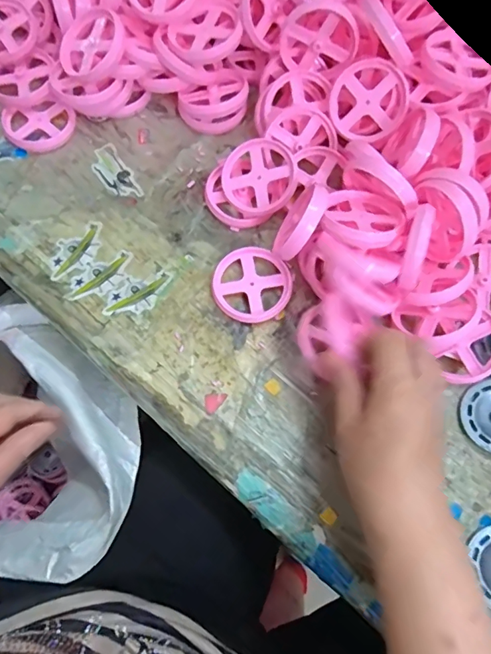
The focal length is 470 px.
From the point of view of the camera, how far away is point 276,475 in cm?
34.2

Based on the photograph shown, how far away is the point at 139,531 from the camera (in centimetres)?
36.0

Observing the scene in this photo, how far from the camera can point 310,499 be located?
33.7cm

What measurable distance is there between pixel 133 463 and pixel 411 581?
238 mm

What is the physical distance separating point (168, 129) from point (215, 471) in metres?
0.326

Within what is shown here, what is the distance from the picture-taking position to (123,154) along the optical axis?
1.456 ft

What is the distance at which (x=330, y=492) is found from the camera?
0.337 meters

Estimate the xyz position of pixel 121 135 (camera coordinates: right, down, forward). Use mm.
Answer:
(-120, -185, 453)

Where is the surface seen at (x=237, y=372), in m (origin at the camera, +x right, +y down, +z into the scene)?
(-0.007, 0.036, 0.370)

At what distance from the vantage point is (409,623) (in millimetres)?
234

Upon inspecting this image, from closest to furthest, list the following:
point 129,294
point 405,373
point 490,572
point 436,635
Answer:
point 436,635, point 405,373, point 490,572, point 129,294

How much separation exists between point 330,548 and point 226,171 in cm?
31.2

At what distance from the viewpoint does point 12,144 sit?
0.438 meters

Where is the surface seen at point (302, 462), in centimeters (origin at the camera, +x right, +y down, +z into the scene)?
(4.2, 10.0, 34.6)

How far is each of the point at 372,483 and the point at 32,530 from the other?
283 millimetres

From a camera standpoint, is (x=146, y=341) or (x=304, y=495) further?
(x=146, y=341)

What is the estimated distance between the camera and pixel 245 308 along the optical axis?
0.389 m

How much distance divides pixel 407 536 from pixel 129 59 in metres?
0.432

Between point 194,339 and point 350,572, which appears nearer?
point 350,572

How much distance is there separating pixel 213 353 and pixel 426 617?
222mm

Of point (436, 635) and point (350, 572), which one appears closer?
point (436, 635)

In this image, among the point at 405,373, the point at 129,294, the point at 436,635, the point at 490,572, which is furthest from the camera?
the point at 129,294

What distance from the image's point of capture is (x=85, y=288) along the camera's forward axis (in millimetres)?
391
